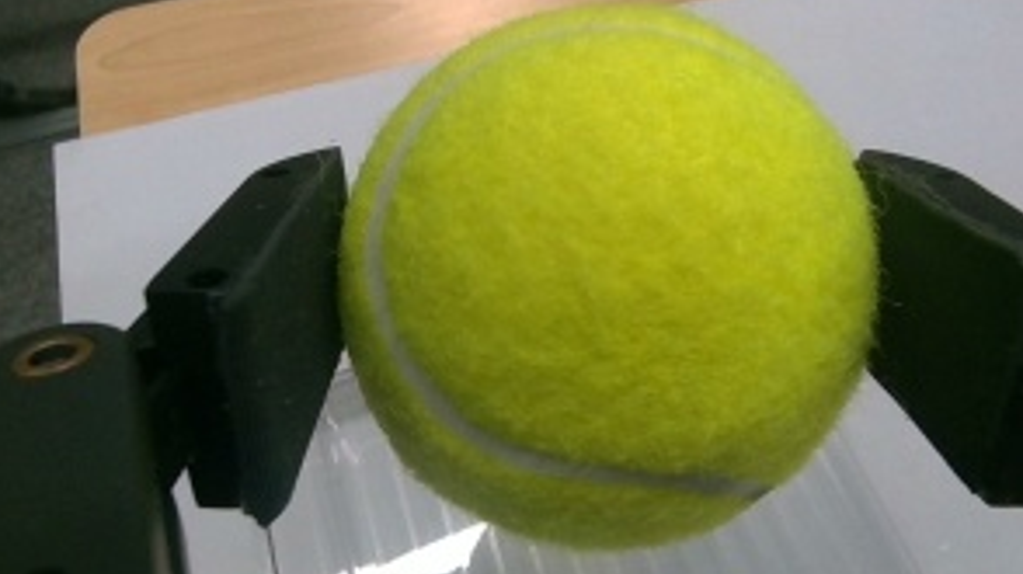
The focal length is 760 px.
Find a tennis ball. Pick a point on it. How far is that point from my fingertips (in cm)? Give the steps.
Where the fingertips would meet: pixel (583, 235), depth ≈ 10.8 cm
Tennis ball: pixel (607, 252), depth ≈ 8.2 cm
Ahead = object depth − fingertip depth = 8.2 − 10.8 = -2.6 cm
Right of the fingertips ≈ 0.1 cm
Down from the fingertips ≈ 0.3 cm
Straight-line distance = √(ahead² + right² + down²) = √((-2.6)² + 0.1² + 0.3²) = 2.6 cm
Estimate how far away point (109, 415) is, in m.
0.07
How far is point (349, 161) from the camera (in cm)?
29.7
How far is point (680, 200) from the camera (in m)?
0.08
